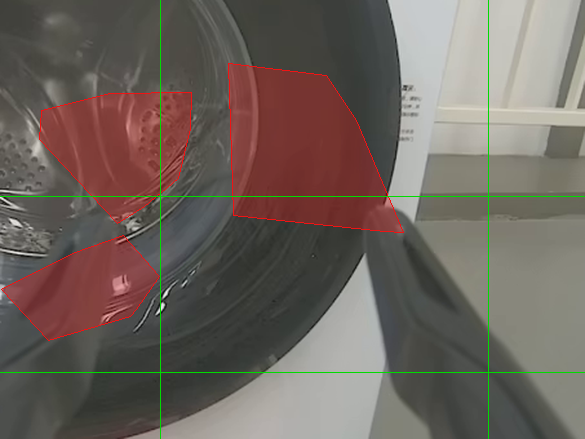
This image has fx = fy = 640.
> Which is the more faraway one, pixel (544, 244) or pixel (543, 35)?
pixel (543, 35)
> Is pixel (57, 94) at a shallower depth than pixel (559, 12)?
yes
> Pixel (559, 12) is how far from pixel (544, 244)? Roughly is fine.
about 65 centimeters
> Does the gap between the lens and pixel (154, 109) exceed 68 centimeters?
no
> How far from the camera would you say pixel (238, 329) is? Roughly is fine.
about 49 centimeters
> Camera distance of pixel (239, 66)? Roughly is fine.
about 43 centimeters
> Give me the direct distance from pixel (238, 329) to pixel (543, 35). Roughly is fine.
about 148 centimeters
